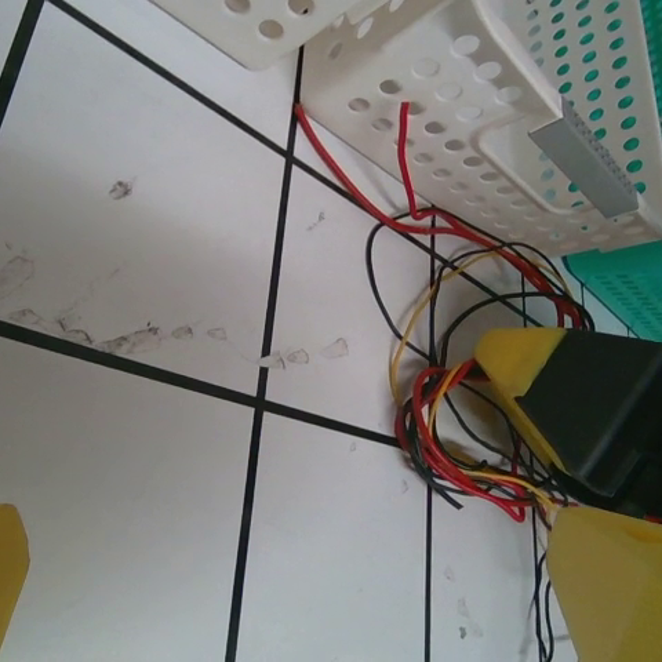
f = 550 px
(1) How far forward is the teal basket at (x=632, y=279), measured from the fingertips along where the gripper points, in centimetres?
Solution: Approximately 28.6 centimetres.
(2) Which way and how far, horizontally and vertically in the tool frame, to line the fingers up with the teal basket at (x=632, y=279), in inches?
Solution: Move the gripper 9.6 inches right and 2.4 inches down.
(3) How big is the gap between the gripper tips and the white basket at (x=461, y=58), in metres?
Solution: Around 0.164 metres to the white basket at (x=461, y=58).
